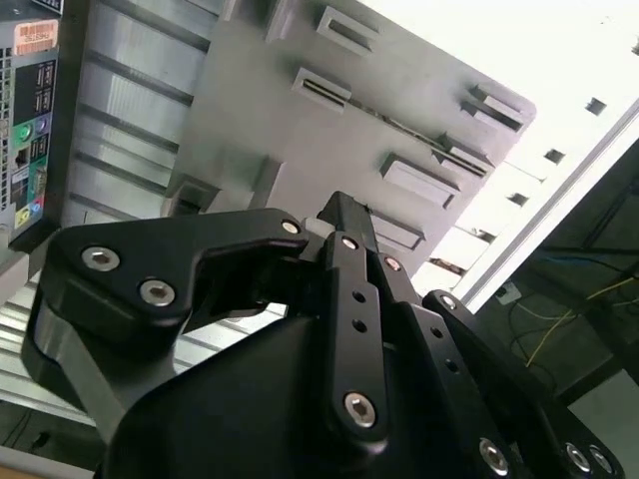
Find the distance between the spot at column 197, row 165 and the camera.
30.1 cm.
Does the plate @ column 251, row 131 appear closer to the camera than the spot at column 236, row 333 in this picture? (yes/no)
Yes.
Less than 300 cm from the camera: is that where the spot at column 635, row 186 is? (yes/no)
Yes.
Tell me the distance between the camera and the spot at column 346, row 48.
23.1 cm.
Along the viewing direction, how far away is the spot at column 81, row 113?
28.6 cm.
